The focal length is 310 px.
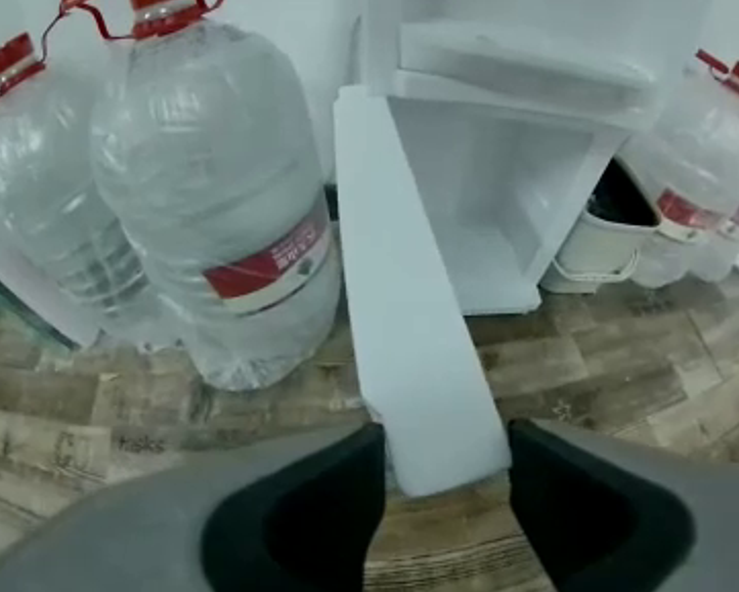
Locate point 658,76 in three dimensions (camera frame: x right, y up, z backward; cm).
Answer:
(24.9, 20.4, -16.2)

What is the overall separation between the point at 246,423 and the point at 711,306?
1.059m

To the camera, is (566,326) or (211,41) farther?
(566,326)

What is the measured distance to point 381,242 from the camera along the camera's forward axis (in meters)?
0.135

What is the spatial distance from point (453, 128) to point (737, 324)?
883mm

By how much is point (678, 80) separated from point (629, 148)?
387mm

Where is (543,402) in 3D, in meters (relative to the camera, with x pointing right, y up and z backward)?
(0.278, -0.183, -0.444)

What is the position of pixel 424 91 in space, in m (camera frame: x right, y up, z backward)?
(0.037, 0.165, -0.217)

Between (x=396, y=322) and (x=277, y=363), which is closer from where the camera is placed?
(x=396, y=322)

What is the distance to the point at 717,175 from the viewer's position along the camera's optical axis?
28.3 centimetres

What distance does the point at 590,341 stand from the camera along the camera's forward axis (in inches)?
19.32

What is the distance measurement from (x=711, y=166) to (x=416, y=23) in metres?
0.530

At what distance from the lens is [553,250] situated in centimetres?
43.1

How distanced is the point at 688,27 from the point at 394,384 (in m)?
0.363

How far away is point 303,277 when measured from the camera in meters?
0.416

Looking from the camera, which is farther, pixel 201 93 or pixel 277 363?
pixel 277 363

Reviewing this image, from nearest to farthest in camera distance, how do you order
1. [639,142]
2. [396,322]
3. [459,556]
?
[396,322], [459,556], [639,142]

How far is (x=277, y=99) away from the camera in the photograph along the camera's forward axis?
264 mm

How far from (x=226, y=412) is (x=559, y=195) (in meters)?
0.602

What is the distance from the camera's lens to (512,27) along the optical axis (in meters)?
0.182

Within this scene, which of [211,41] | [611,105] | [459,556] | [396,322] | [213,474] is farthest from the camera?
[459,556]

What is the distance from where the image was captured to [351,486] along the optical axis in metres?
0.077

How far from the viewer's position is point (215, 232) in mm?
297
